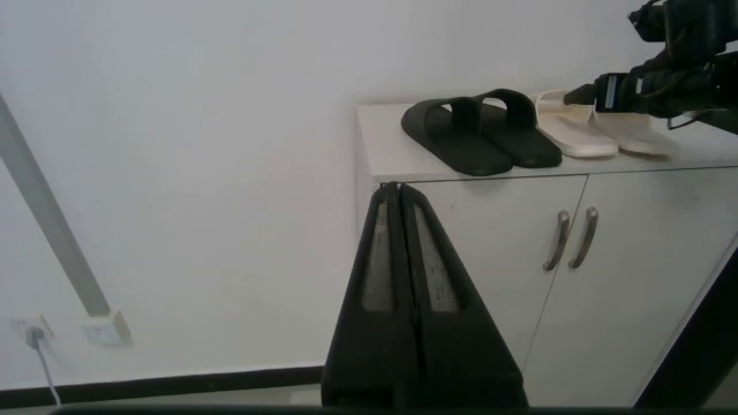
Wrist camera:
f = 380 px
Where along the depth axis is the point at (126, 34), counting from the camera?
0.489 metres or so.
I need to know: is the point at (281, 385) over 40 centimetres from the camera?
yes
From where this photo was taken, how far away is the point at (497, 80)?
Around 0.577 metres.
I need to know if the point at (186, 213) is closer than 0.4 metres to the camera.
no
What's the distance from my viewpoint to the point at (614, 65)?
0.589 metres from the camera.
